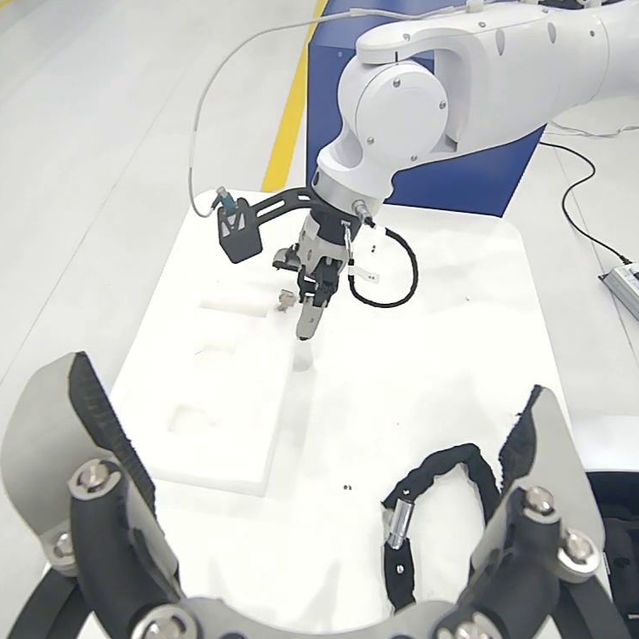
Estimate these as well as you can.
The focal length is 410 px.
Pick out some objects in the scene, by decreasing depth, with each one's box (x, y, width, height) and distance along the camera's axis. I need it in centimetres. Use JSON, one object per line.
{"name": "white foam tray", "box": [111, 213, 186, 283], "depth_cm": 49.0}
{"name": "small metal part", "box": [386, 498, 28, 52], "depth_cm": 41.5}

